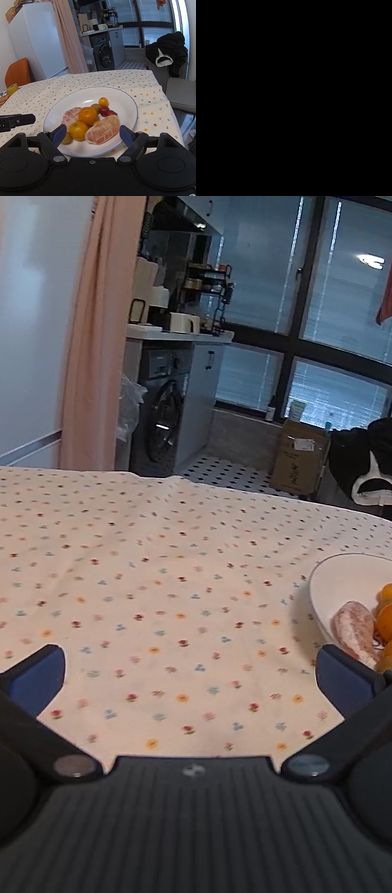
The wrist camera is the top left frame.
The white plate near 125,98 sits 10.2 inches from the camera.
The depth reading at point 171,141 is 2.7 inches.
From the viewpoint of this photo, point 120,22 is 88.5 inches away.
